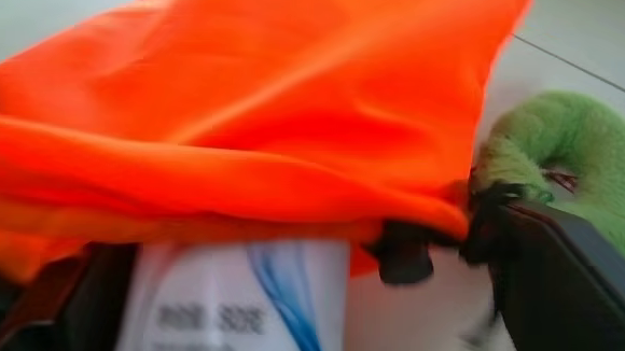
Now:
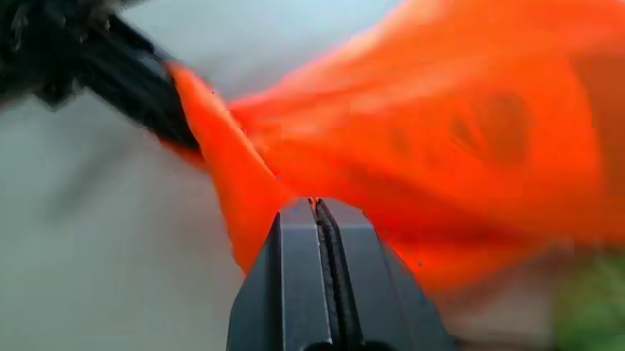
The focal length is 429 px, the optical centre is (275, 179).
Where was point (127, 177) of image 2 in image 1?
out of view
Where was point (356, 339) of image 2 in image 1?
on the gripper
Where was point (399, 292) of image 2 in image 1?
on the gripper
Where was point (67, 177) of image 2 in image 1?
out of view
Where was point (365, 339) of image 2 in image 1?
on the gripper
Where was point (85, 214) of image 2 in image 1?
out of view
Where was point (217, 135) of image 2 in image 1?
out of view
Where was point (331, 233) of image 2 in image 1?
on the gripper
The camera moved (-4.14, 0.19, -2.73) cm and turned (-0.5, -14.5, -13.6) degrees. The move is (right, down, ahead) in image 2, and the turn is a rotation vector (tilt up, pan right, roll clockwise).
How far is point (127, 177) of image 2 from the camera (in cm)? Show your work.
In image 1: out of view, so can't triangulate
Depth ≈ 18.4 cm
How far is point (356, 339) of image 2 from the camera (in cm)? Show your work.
In image 1: it moves with the camera, so can't triangulate
Depth ≈ 5.8 cm
